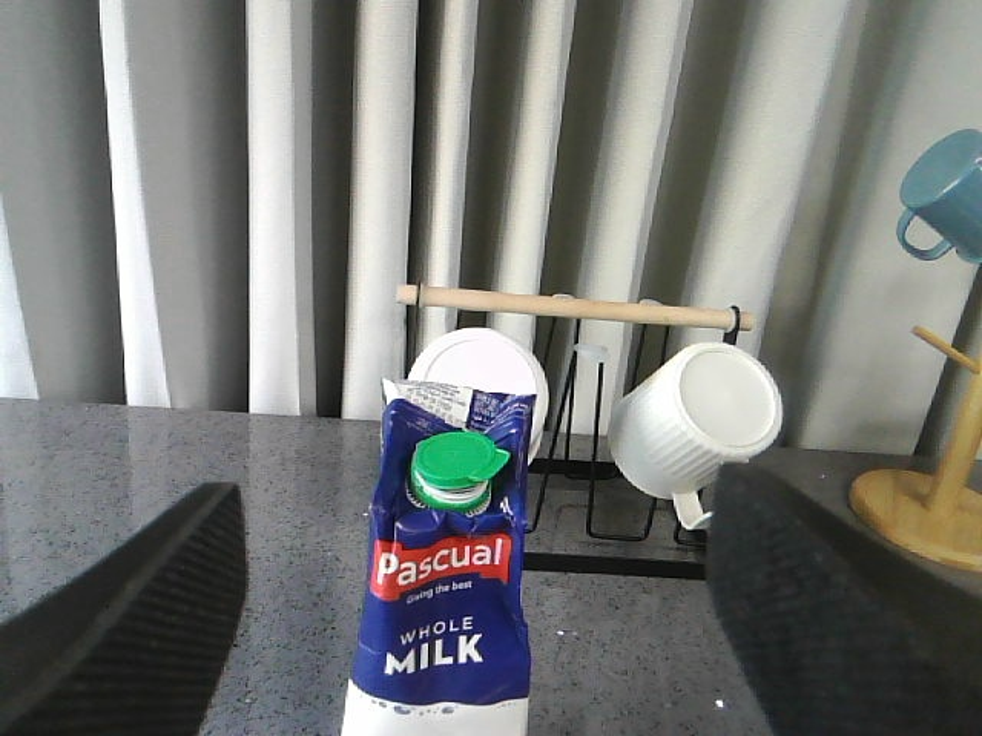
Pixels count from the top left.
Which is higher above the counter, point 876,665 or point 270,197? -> point 876,665
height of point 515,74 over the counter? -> 31.3 cm
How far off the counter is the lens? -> 33.1 cm
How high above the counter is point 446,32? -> 33.8 cm
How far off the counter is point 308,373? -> 4.2 cm
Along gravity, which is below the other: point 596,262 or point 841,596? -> point 596,262
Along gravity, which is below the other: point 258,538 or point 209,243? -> point 258,538
